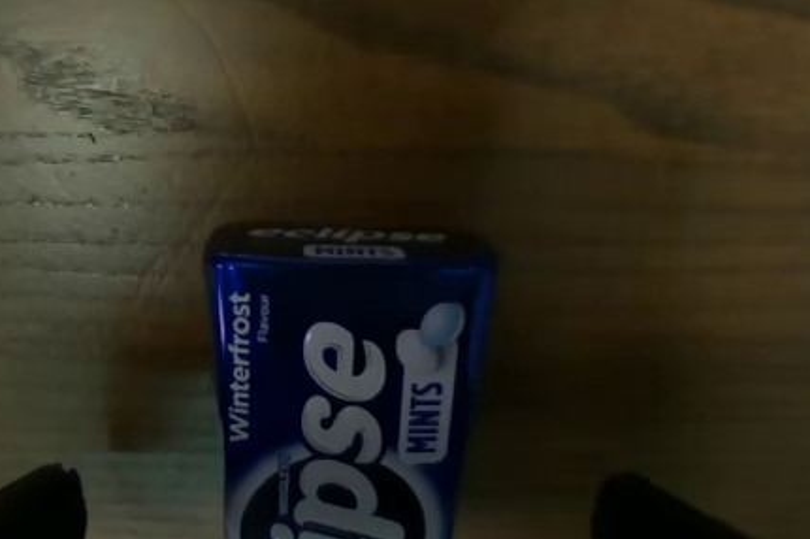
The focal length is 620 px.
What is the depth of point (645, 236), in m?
0.106
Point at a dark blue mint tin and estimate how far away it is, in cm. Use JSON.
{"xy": [351, 306], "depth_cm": 8.2}
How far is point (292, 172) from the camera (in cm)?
10.0
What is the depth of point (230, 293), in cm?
8.2
